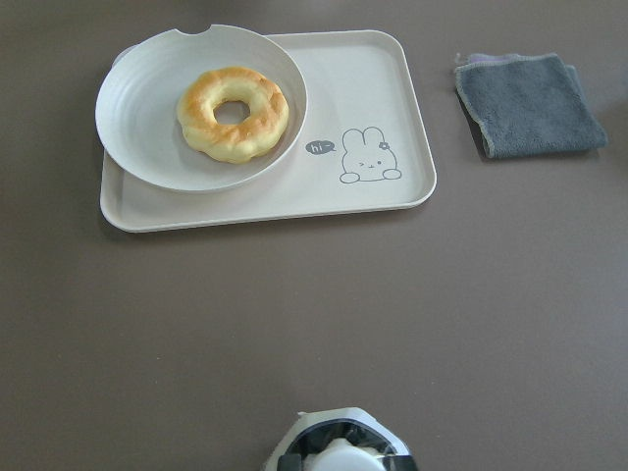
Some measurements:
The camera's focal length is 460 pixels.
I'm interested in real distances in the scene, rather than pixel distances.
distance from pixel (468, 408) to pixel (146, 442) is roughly 24.5 cm
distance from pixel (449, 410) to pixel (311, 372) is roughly 11.1 cm
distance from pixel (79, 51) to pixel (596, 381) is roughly 59.0 cm
